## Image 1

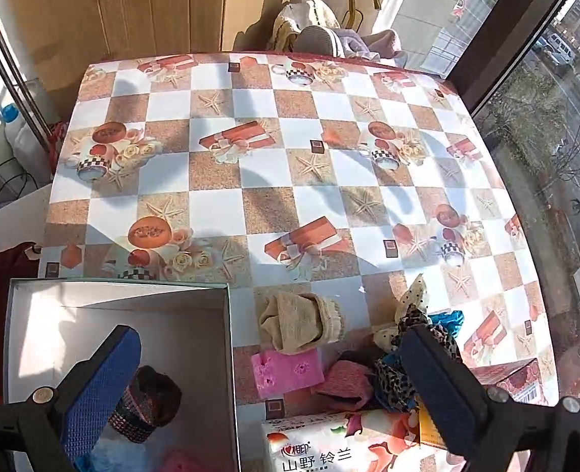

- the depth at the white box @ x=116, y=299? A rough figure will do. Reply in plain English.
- Roughly 0.27 m.
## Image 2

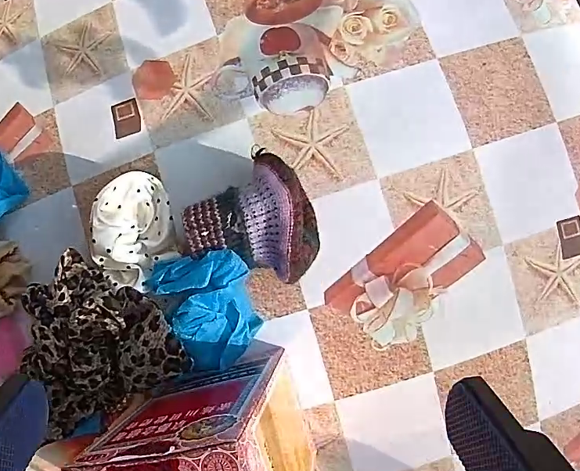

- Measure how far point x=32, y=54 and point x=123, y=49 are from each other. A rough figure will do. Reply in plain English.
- Somewhere around 0.08 m.
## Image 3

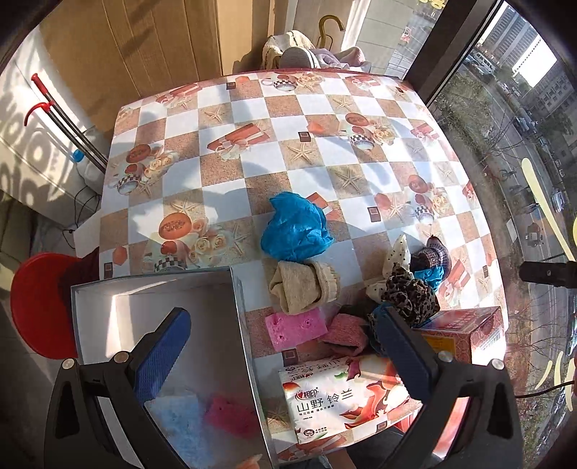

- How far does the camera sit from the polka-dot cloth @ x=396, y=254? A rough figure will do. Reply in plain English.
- It's roughly 0.26 m from the lens.
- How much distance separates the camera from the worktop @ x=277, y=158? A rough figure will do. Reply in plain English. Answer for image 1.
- Close to 0.42 m.
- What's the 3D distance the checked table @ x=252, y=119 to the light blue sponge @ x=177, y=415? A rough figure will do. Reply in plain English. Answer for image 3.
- It comes to 0.48 m.
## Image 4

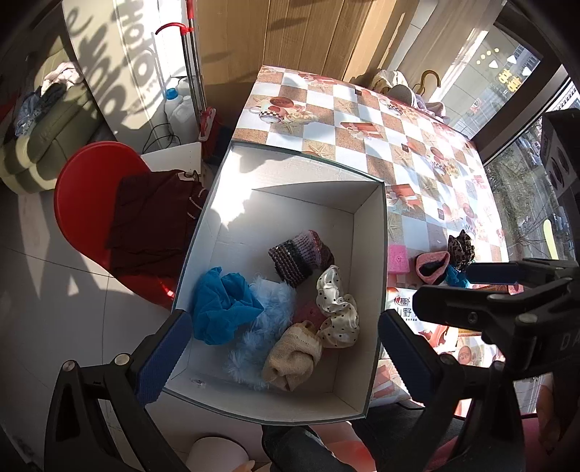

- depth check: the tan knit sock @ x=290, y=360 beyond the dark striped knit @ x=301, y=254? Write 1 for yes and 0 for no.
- 0
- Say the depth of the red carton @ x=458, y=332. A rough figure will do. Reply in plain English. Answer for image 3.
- It's about 0.16 m away.
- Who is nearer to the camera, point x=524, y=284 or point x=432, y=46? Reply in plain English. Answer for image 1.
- Point x=524, y=284.
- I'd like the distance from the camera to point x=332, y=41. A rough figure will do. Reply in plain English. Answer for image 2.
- About 0.30 m.
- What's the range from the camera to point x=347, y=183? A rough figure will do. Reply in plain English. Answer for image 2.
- Somewhere near 0.30 m.
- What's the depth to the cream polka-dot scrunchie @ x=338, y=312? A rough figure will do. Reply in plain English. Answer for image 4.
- 0.24 m.
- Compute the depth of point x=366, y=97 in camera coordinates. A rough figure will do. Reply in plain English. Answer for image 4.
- Its depth is about 0.48 m.
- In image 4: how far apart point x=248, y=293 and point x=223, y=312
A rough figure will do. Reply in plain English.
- Close to 0.04 m.
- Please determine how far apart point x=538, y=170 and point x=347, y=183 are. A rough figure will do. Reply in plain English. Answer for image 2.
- approx 0.13 m
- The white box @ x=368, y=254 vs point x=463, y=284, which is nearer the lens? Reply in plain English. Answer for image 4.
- It's the white box @ x=368, y=254.
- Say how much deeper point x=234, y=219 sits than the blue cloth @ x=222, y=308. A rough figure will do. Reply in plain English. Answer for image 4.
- 0.11 m more distance.
